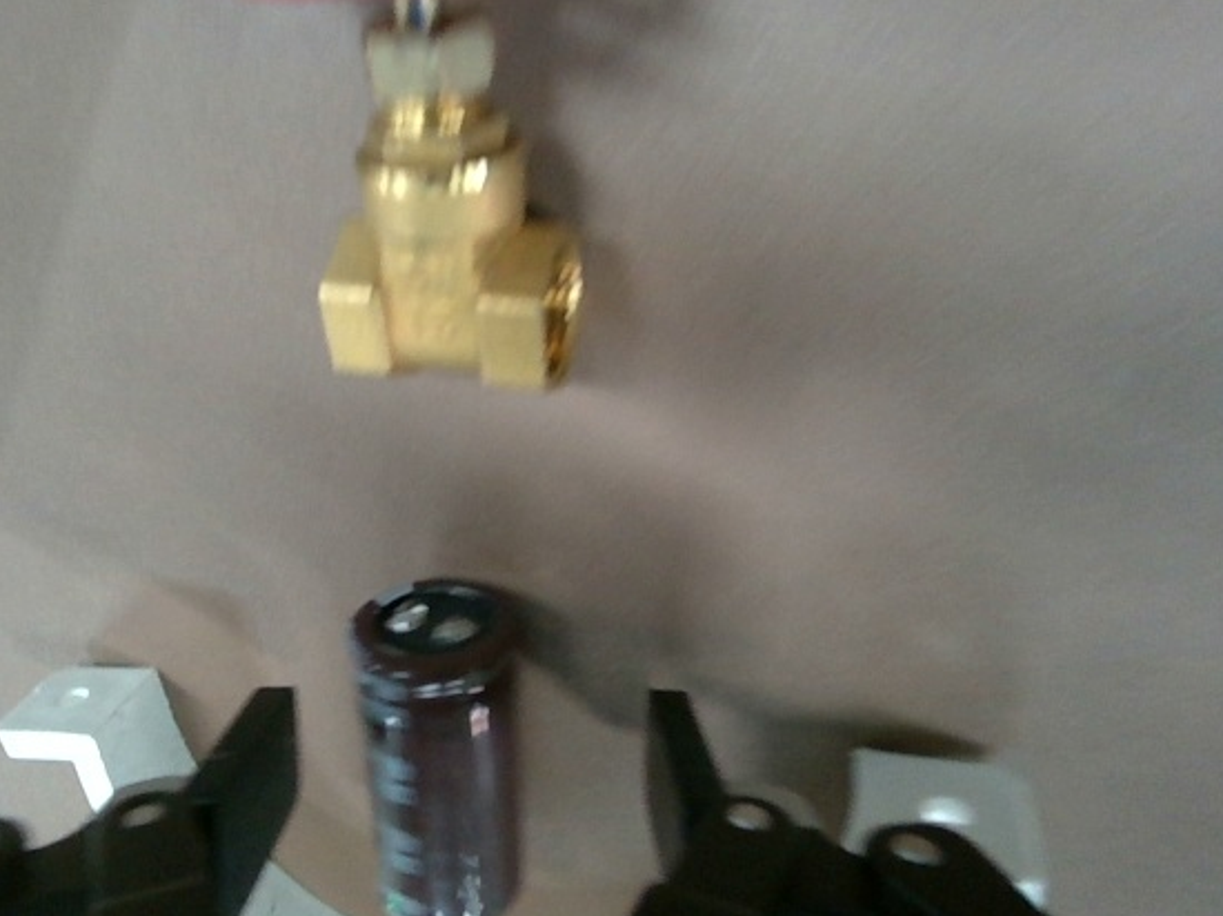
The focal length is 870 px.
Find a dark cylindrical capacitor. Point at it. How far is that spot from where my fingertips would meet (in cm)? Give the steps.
Where the fingertips would meet: at (468, 757), depth ≈ 16.4 cm
Dark cylindrical capacitor: at (434, 643), depth ≈ 14.8 cm
Forward = object depth − fingertip depth = 14.8 − 16.4 = -1.6 cm
Right of the fingertips ≈ -0.5 cm
Down from the fingertips ≈ -2.6 cm
Straight-line distance = √(forward² + right² + down²) = √((-1.6)² + (-0.5)² + (-2.6)²) = 3.1 cm
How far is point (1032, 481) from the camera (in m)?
0.129
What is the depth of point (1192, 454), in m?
0.122
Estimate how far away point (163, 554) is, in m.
0.186
